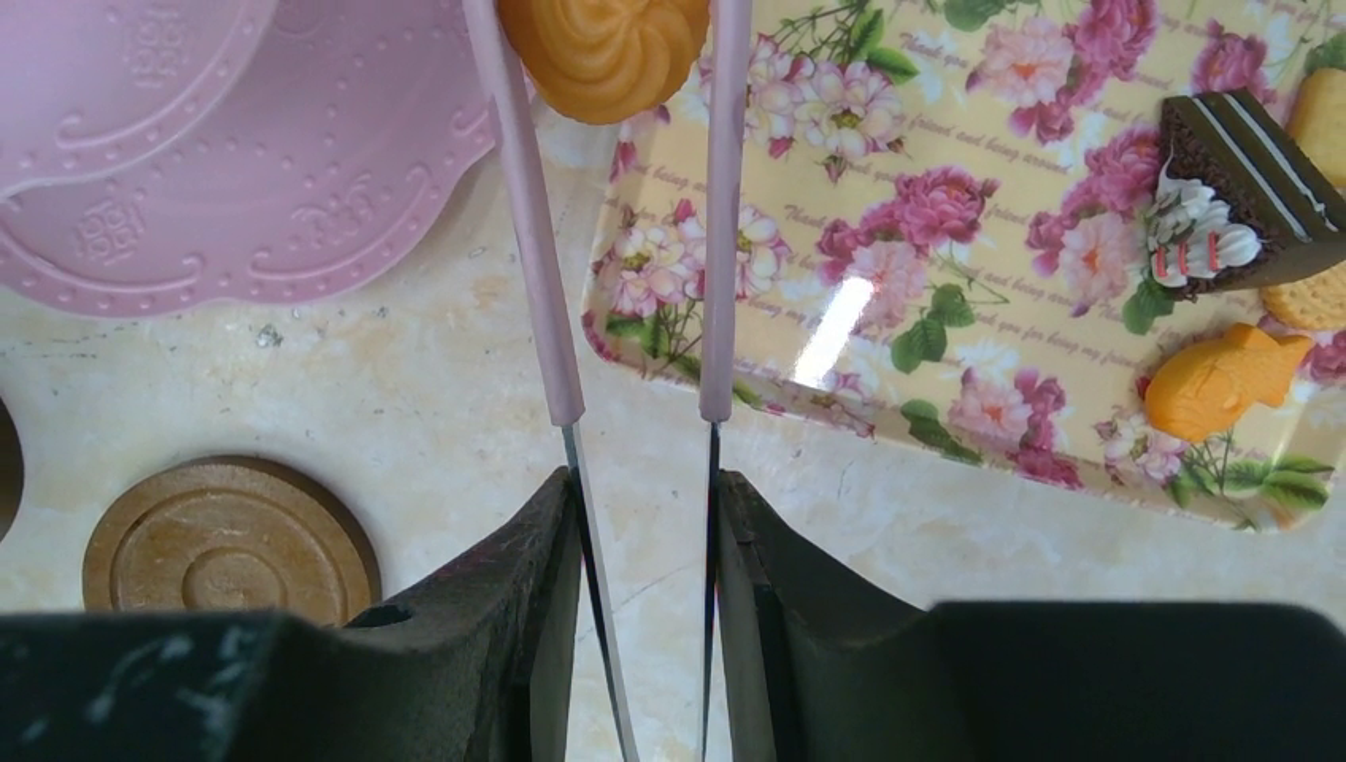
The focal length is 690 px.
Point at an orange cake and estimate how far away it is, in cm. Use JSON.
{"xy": [603, 54], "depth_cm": 12.3}
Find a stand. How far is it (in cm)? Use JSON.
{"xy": [240, 177], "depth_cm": 23.9}
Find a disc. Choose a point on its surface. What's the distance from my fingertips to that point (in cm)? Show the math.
Where the fingertips would meet: at (655, 480), depth ≈ 14.9 cm
Disc: at (230, 542), depth ≈ 26.2 cm
Forward = object depth − fingertip depth = 26.2 − 14.9 = 11.3 cm
Right of the fingertips ≈ -16.7 cm
Down from the fingertips ≈ 4.0 cm
Distance = √(forward² + right² + down²) = √(11.3² + (-16.7)² + 4.0²) = 20.6 cm
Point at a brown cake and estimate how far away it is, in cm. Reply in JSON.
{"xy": [1230, 191], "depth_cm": 22.0}
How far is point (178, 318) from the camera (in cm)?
25.2
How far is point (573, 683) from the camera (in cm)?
10.0
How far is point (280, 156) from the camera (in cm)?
23.9
